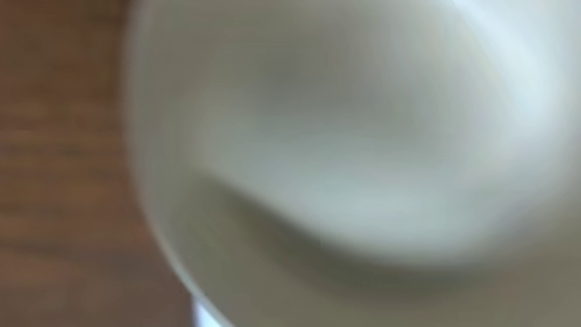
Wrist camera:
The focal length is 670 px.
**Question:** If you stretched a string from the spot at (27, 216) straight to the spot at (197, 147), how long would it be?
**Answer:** About 0.089 m

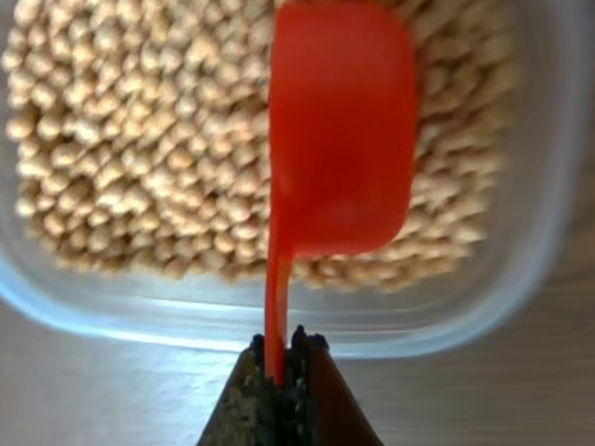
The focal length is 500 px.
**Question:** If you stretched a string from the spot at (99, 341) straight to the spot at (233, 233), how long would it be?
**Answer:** About 0.118 m

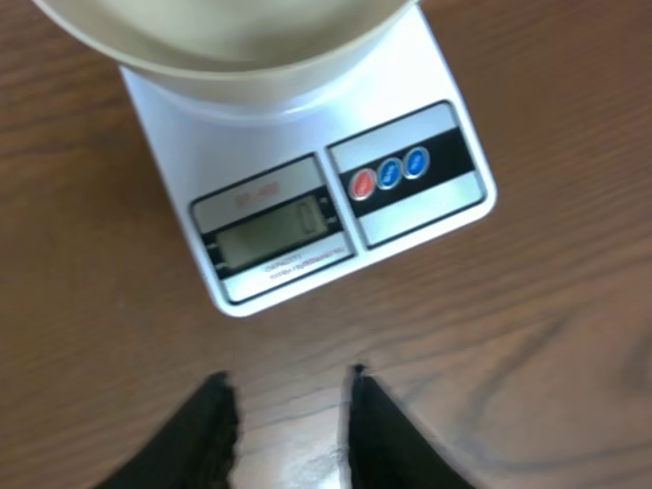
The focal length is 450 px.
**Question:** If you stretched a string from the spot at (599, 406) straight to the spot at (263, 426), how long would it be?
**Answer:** About 0.174 m

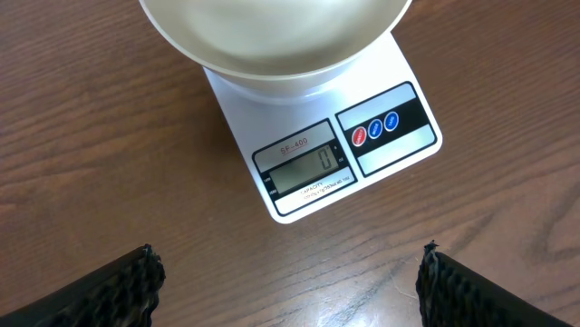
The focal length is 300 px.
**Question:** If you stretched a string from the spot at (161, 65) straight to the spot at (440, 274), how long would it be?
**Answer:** About 0.269 m

